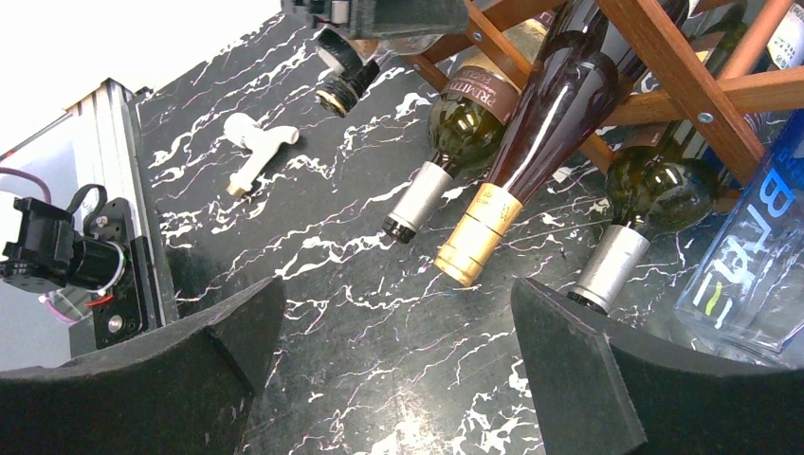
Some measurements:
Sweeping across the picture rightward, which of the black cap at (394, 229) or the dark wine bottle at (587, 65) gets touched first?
The black cap
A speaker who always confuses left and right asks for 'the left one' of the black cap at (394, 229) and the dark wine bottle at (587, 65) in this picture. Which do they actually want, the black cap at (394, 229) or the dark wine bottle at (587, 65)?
The dark wine bottle
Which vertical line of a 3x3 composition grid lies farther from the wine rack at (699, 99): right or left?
Left
